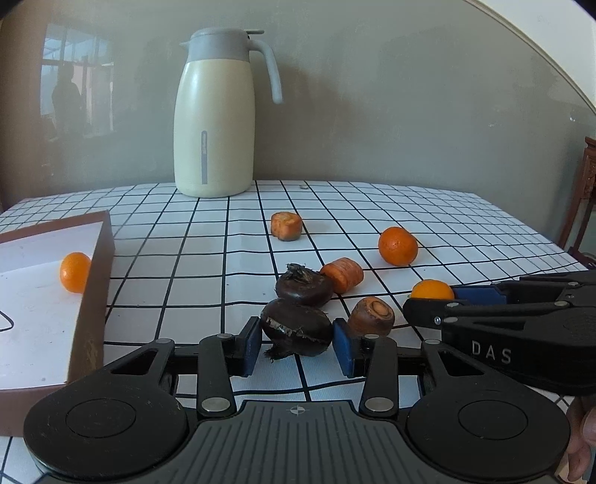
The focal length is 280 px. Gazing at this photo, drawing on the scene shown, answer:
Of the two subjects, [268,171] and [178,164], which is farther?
[268,171]

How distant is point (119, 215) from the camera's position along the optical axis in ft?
1.115

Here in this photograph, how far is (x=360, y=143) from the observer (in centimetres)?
54.4

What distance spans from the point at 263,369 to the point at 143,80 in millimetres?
542

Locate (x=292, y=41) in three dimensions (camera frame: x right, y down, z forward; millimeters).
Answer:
(-11, -414, 413)

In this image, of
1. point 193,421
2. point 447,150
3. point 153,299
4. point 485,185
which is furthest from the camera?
point 485,185

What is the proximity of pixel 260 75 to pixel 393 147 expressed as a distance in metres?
0.321

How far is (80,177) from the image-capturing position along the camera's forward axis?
1.456 feet

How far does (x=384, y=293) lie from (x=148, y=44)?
0.581 metres

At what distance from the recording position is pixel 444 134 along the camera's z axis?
0.561 metres

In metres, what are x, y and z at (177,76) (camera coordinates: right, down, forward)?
(-0.227, -0.341, 0.405)

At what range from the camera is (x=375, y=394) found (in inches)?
2.60

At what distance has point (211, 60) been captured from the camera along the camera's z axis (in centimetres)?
31.4

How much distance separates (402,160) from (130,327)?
1.989 feet

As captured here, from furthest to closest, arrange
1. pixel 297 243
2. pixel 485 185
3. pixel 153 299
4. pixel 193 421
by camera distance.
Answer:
pixel 485 185 → pixel 297 243 → pixel 153 299 → pixel 193 421

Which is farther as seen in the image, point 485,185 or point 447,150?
point 485,185

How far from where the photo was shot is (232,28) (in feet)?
0.983

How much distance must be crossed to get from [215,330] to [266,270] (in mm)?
87

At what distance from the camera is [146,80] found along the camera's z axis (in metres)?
0.393

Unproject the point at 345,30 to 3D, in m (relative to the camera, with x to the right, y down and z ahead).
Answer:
(0.094, -0.456, 0.414)

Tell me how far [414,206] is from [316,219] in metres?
0.212

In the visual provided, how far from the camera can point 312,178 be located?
0.562 metres
